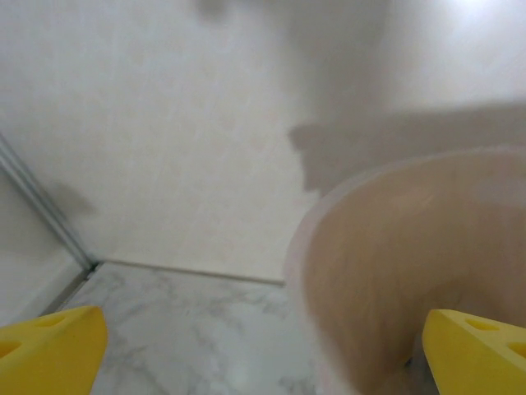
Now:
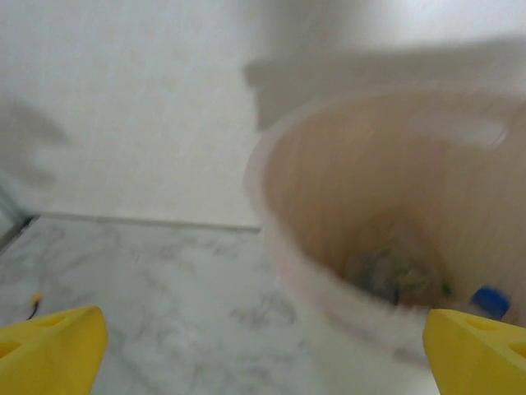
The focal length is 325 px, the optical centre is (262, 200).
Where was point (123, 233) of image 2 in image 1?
[176, 283]
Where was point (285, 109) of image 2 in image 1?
[333, 169]
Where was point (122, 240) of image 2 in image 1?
[175, 291]
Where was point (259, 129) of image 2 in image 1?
[306, 190]
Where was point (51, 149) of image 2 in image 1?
[114, 204]
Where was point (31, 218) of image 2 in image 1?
[97, 264]
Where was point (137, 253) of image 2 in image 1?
[188, 305]
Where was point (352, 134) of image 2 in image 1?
[407, 203]
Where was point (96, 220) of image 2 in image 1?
[152, 269]
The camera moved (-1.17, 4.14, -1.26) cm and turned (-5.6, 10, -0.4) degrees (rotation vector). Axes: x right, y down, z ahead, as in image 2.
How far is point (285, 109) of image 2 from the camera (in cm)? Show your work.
In image 1: (333, 169)
Lens distortion: small
Without the rotation = (333, 169) rotated by (5.6, -10, 0.4) degrees = (276, 138)
Parallax in y = 138 - 109 = 29 px
Pixels from centre = 138 - 200 = -62 px
Depth = (focal length × move down - pixels from centre × move ahead) / parallax = (325 × 4.14 - (-62) × (-1.26)) / 29 = (1345.5 - 78.12) / 29 = 1267.38 / 29 = 43.7 cm
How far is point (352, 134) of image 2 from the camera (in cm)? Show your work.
In image 1: (407, 203)
Lens distortion: small
Without the rotation = (407, 203) rotated by (5.6, -10, 0.4) degrees = (344, 173)
Parallax in y = 173 - 134 = 39 px
Pixels from centre = 173 - 200 = -27 px
Depth = (focal length × move down - pixels from centre × move ahead) / parallax = (325 × 4.14 - (-27) × (-1.26)) / 39 = (1345.5 - 34.02) / 39 = 1311.48 / 39 = 33.6 cm
